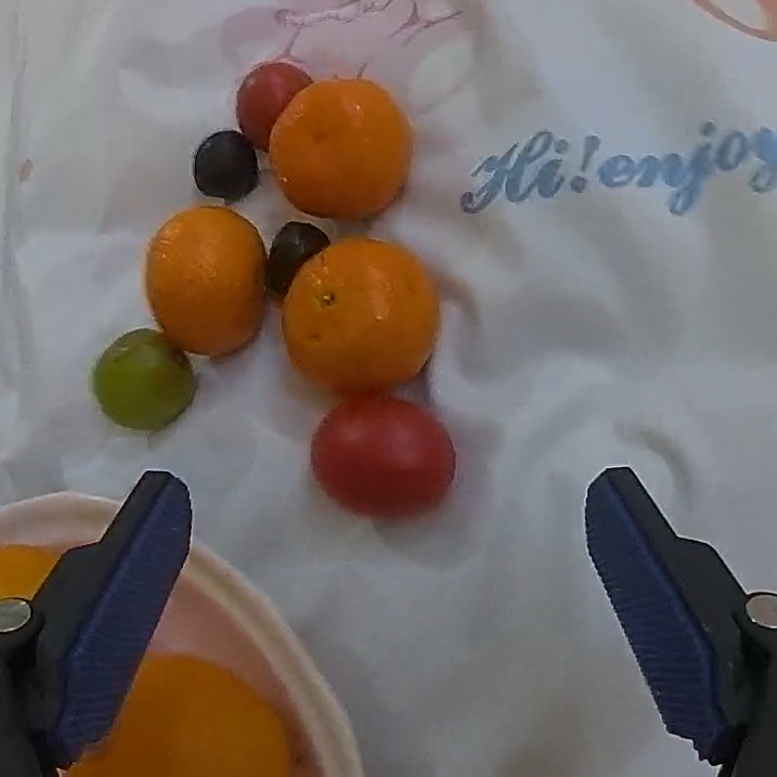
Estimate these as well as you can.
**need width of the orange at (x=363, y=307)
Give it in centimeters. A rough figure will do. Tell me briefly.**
Maybe 4 centimetres.

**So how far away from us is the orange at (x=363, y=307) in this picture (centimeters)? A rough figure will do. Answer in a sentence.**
It's 17 centimetres away.

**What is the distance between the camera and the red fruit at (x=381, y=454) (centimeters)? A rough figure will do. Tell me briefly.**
Estimated at 16 centimetres.

